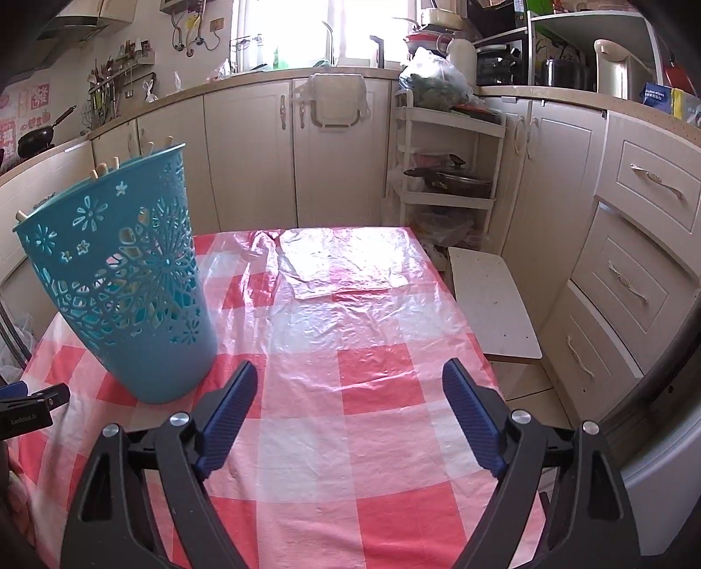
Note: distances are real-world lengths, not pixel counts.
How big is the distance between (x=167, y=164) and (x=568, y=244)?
776 millimetres

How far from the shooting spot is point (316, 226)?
44.78 inches

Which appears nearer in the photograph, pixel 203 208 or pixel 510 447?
pixel 510 447

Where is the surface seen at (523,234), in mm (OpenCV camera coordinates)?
(551, -188, 718)

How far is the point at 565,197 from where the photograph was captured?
0.499 m

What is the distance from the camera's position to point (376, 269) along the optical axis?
11.38 inches

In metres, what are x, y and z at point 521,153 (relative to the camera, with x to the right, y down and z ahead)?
(0.542, -0.444, 0.642)

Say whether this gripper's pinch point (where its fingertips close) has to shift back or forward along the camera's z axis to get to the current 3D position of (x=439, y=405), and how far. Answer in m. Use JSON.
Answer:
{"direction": "forward", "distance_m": 0.031}

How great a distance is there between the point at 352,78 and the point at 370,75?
0.550 ft

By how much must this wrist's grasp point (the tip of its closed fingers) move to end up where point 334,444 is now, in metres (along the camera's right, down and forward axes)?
(-0.011, 0.054, 0.014)

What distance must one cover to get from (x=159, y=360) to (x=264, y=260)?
0.621ft

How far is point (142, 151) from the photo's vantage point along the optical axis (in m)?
0.814

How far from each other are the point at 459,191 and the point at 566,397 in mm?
714

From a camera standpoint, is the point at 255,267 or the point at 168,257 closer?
the point at 168,257

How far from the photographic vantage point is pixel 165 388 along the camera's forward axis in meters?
0.146

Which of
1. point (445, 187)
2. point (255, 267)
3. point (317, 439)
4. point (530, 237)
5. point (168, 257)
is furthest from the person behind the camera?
point (445, 187)

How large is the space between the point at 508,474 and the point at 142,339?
17.5 cm

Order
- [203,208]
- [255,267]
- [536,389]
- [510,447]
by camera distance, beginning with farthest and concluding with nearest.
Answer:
[203,208] → [536,389] → [255,267] → [510,447]

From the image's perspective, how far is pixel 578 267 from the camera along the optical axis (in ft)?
1.587

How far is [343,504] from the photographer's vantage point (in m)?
0.112

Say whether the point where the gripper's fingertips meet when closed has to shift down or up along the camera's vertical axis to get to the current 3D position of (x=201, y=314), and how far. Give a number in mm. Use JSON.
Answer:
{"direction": "up", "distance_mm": 22}

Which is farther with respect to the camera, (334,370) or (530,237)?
(530,237)

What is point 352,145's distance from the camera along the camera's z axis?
3.036 feet

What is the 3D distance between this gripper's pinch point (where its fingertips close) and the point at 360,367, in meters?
0.065

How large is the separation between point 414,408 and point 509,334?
370mm

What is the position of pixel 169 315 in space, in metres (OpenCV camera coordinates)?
(-0.106, 0.013, 0.131)

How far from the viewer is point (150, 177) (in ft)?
0.298
